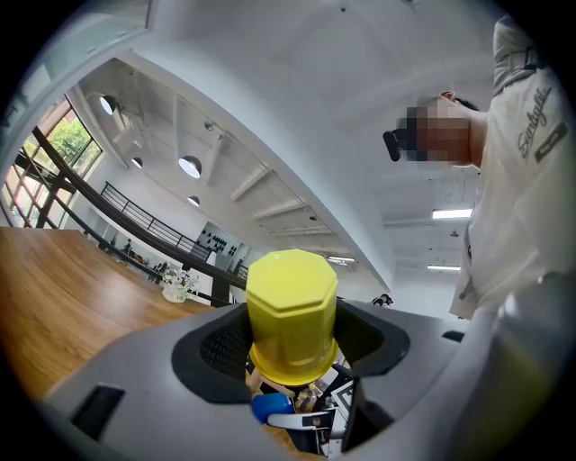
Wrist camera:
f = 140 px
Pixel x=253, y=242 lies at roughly 7.23m from the camera.
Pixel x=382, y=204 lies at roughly 2.95m from the camera.
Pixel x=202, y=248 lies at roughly 6.07m from the camera.
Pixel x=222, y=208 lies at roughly 6.14m from the camera.
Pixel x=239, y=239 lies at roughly 6.86m from the camera.
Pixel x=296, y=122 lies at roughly 1.47m from the camera.
